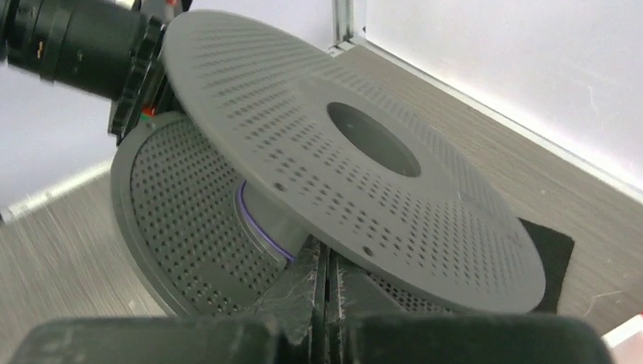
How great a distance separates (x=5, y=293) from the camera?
47.4cm

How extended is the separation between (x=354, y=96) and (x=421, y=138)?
0.141 ft

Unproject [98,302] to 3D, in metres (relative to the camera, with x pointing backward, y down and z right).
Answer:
(-0.457, 0.132, -0.244)

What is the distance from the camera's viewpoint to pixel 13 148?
0.589 meters

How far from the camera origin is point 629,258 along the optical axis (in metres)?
0.439

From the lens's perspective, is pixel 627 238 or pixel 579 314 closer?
pixel 579 314

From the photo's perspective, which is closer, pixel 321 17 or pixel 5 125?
pixel 5 125

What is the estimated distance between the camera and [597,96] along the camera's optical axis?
1.661 feet

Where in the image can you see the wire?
(267, 238)

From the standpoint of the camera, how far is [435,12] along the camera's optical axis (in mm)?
647

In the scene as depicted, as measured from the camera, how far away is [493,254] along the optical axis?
15.9 cm

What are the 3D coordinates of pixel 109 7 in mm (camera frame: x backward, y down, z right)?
(-234, -95, -116)

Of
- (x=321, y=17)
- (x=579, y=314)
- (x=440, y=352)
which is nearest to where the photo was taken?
(x=440, y=352)

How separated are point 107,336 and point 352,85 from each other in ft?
0.691

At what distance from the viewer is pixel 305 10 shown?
766 mm

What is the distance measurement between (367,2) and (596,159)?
18.42 inches

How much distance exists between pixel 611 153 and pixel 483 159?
0.531 ft

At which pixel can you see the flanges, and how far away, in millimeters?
[358, 174], 147 millimeters

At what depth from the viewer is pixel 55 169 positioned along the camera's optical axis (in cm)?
63.9
